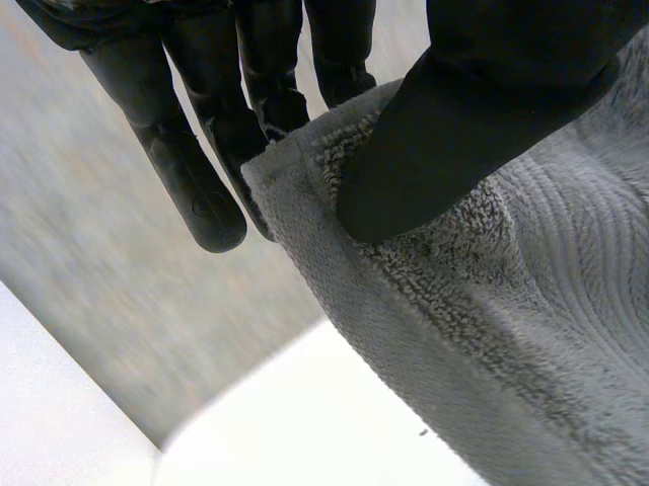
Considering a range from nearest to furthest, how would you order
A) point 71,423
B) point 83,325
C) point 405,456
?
point 405,456 < point 71,423 < point 83,325

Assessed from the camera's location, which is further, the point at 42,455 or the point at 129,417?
the point at 129,417

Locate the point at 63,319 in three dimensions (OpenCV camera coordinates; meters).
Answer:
(-0.388, 0.109, 0.585)

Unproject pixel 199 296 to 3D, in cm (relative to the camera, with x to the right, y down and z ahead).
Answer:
(-20.3, 8.0, 64.0)

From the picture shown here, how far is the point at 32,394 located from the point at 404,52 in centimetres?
74.2

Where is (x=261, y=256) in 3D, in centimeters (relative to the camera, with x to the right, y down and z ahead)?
(-10.7, 1.7, 66.3)

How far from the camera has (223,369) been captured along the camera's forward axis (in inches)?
26.26

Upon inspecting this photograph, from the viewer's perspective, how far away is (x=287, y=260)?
67.8 cm

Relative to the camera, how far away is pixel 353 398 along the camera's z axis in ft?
1.58

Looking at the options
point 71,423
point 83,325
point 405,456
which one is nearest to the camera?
point 405,456

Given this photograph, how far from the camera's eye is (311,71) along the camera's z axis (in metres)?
0.65

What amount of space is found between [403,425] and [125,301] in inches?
17.64

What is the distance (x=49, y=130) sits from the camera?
54.9 cm

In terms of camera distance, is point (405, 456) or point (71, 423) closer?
point (405, 456)

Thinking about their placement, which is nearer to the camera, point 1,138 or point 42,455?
point 42,455

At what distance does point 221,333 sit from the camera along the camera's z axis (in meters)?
0.66

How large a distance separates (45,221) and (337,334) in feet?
1.51

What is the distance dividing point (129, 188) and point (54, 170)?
9.9 centimetres

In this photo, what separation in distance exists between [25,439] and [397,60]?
2.430 feet

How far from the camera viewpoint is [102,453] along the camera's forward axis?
50.6 centimetres

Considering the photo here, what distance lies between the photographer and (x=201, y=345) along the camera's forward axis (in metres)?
0.65

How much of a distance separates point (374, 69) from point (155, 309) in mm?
540

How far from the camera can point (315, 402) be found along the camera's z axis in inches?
20.34
